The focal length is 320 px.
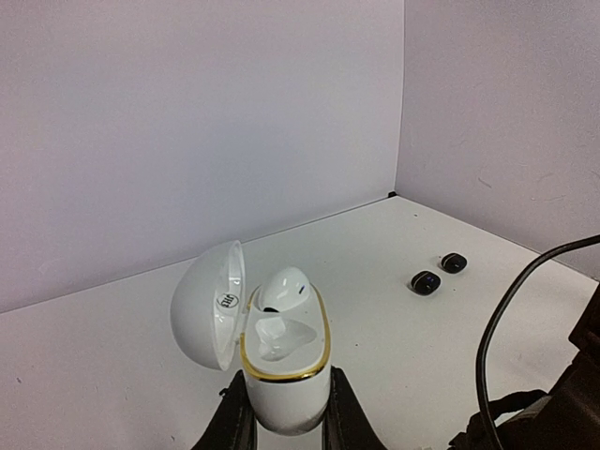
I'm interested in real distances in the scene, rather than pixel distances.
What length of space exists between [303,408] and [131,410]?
1.166 ft

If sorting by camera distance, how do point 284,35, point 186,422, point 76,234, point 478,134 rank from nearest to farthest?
point 186,422 → point 76,234 → point 284,35 → point 478,134

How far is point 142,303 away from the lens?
0.49 metres

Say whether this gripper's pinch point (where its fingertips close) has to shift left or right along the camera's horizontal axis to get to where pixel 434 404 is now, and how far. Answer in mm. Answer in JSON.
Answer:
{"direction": "right", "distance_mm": 172}

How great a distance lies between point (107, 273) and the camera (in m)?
0.56

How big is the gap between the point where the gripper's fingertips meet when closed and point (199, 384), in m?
0.32

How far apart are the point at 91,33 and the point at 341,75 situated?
556 millimetres

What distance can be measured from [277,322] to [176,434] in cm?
31.7

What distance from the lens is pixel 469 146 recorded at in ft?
2.47

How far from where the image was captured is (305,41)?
24.53 inches

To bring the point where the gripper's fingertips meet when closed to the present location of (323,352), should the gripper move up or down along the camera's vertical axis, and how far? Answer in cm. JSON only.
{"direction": "up", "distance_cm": 2.3}

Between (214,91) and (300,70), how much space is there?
205 millimetres

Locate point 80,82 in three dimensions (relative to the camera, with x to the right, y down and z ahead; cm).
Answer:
(-34.8, -22.4, 41.4)

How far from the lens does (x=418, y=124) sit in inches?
33.92

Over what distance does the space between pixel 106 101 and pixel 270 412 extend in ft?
1.81

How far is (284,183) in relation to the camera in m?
0.73

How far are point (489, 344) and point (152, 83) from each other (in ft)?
2.27

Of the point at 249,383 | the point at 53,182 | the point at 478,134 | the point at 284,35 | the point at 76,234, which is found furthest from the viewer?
the point at 478,134

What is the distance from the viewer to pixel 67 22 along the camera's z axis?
1.181 feet

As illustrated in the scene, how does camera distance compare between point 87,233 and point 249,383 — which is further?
point 87,233

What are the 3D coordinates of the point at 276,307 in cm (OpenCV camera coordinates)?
(-0.4, 2.4, 8.3)

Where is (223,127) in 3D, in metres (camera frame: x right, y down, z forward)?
(-0.132, -0.180, 0.597)

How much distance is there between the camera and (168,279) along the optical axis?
0.56m

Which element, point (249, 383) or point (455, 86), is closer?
point (249, 383)

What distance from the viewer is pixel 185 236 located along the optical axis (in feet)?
2.08

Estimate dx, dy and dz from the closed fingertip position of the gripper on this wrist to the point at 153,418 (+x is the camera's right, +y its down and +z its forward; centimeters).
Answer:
(-15.8, 17.7, 20.2)

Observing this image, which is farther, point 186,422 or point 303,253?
point 303,253
